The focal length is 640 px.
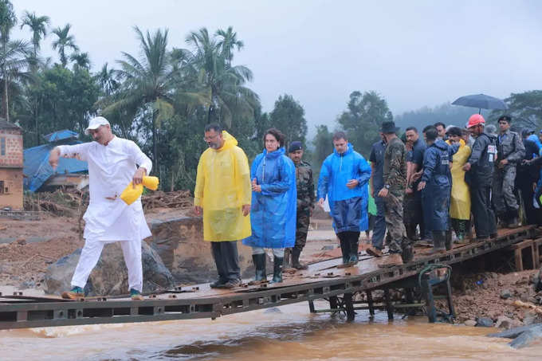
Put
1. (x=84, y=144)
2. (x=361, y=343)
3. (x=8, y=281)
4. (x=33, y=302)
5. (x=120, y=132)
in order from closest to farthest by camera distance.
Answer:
(x=33, y=302) < (x=84, y=144) < (x=361, y=343) < (x=8, y=281) < (x=120, y=132)

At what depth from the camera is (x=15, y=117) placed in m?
41.5

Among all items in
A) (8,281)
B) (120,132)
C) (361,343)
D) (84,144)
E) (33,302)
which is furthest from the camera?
(120,132)

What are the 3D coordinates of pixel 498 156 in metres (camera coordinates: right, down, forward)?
(3.62, -0.38, 10.13)

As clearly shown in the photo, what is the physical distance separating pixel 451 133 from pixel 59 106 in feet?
120

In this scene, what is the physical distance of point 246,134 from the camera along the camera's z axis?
4069 cm

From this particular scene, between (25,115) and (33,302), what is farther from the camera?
(25,115)

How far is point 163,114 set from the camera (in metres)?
33.9

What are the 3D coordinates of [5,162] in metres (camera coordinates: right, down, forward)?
(-12.74, -0.84, 30.64)

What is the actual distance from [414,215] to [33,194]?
91.1 ft

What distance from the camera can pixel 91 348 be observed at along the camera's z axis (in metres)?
7.24

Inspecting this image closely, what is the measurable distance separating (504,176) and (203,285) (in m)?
5.45

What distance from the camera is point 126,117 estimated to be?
35719 millimetres

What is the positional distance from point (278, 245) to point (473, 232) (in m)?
5.46

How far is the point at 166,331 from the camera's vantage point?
8555 mm

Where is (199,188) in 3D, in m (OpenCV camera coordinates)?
(-0.80, 0.09, 7.15)

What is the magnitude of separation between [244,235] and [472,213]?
186 inches

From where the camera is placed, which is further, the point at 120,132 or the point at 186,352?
the point at 120,132

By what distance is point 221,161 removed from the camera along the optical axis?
6.96 metres

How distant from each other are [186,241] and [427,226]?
5.95 m

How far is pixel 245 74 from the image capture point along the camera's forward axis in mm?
40719

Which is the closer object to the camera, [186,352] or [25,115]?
[186,352]

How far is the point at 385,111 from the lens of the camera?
185 feet
